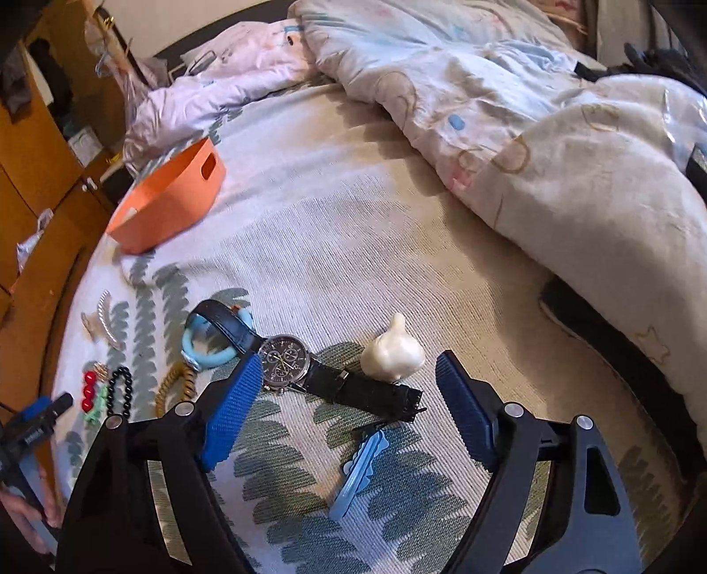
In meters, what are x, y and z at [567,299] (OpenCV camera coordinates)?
(0.166, 0.012, 0.159)

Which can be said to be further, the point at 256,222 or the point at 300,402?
the point at 256,222

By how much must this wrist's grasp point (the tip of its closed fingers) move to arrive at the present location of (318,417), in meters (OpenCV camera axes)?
(-0.019, 0.041, 0.015)

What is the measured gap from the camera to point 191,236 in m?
0.300

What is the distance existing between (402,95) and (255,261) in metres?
0.252

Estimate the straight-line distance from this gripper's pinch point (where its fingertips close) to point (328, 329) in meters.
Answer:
0.058

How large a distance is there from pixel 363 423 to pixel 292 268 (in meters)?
0.142

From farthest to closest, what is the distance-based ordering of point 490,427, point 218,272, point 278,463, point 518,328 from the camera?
point 218,272 → point 518,328 → point 278,463 → point 490,427

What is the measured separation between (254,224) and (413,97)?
0.228m

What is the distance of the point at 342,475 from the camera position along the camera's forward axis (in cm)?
12.5

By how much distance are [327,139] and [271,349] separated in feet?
0.994

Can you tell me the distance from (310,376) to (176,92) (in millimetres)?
876

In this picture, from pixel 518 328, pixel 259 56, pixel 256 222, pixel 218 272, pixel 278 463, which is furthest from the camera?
pixel 259 56

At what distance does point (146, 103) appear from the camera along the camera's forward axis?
534mm

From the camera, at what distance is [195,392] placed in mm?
167

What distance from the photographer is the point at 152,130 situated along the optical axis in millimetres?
566

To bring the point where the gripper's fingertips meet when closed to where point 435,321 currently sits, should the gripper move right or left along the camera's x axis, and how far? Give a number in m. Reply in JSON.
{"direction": "right", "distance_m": 0.055}

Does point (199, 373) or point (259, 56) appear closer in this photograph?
point (199, 373)

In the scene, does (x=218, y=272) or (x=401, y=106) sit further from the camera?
(x=401, y=106)

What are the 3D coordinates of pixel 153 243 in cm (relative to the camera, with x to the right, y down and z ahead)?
(-28.0, -5.7, 31.8)

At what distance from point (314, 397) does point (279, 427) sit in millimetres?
28

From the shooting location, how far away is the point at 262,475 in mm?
126

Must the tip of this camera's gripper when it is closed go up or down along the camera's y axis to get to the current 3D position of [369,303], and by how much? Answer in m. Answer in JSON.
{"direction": "up", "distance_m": 0.023}

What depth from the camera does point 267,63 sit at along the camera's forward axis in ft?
2.011

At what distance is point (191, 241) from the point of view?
0.291 meters

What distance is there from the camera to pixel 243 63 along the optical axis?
60.8 centimetres

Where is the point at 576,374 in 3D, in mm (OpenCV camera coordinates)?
(157, 62, 132)
